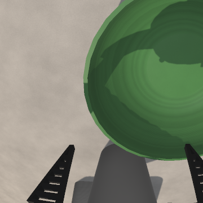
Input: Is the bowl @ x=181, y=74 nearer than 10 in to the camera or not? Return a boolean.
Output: True
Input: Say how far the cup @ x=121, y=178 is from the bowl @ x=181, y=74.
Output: Approximately 4.8 in.
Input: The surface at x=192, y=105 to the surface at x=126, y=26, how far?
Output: Approximately 4.4 in.
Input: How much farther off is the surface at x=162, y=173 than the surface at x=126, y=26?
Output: Approximately 5.4 in.
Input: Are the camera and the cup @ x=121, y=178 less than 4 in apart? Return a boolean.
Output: False
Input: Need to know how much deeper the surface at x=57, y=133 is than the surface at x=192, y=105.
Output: Approximately 2.1 in.
